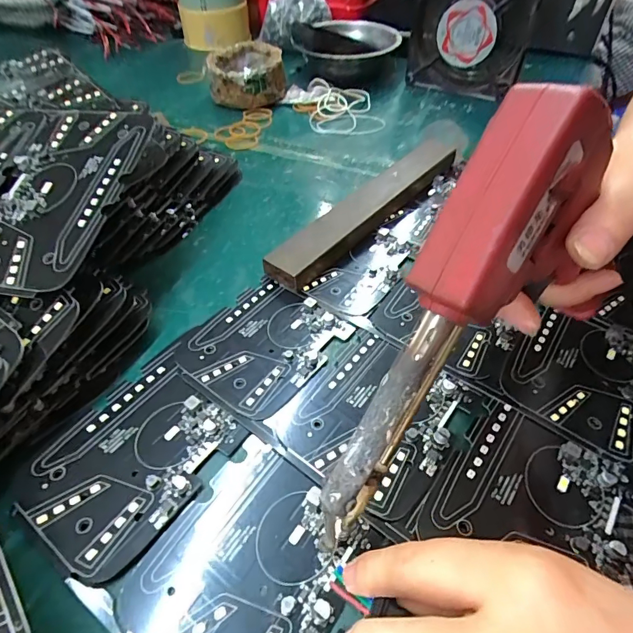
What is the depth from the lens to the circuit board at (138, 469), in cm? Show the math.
Edge pixels: (51, 554), (210, 401)
True span across the line of sight ~ 10.8 cm
Apparent span = sqrt((210 - 51)**2 + (554 - 401)**2) = 221 px
Focal length ~ 430 px
Distance = focal length * true span / apparent span = 430 * 10.8 / 221 = 21.0 cm
